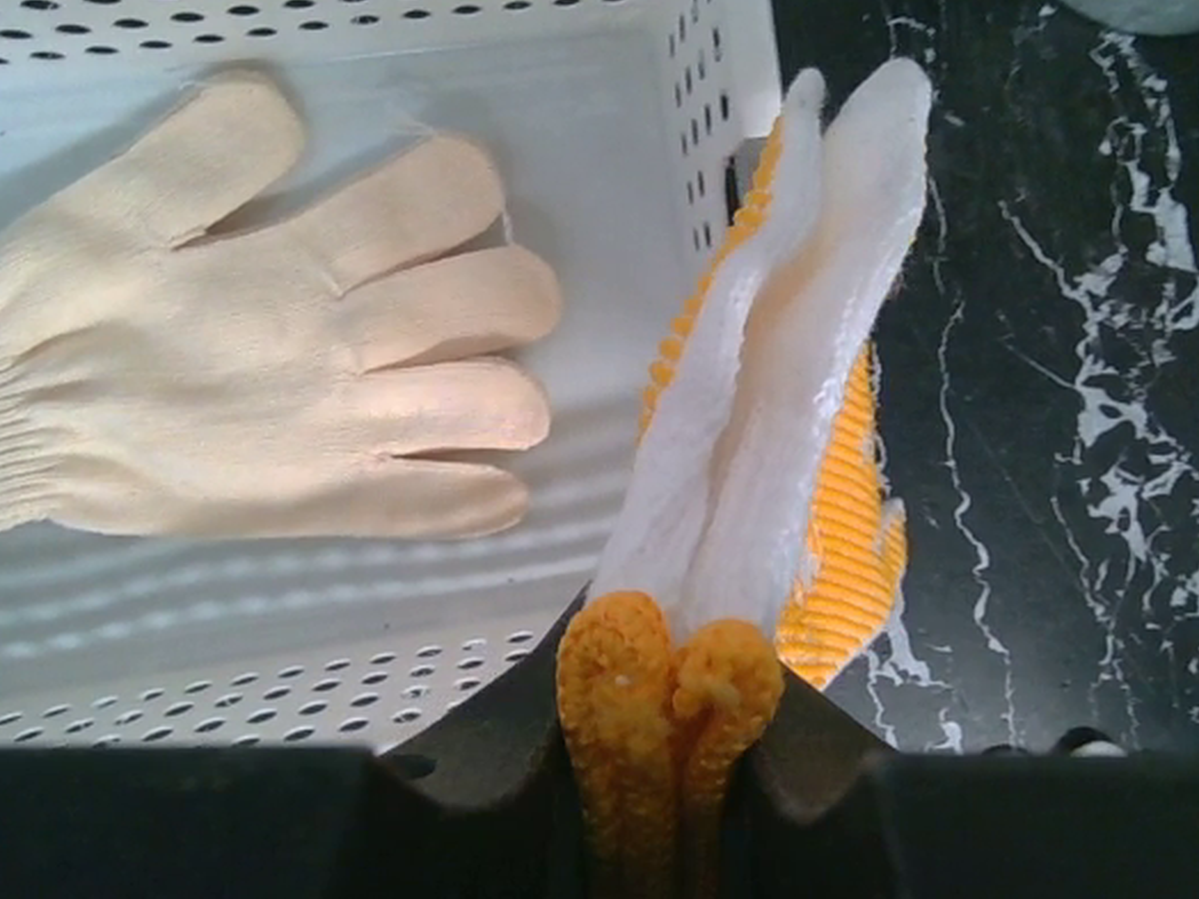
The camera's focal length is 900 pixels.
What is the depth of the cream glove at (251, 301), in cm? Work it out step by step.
Real size ≈ 14.5 cm
Endpoints: (247, 74), (256, 536)
Apparent size = √((256 - 247)² + (536 - 74)²) = 462 px
Distance from the camera = focal length × real size / apparent size = 900 × 14.5 / 462 = 28.2 cm
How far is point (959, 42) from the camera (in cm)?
30.7
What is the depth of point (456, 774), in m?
0.07
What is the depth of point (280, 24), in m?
0.26
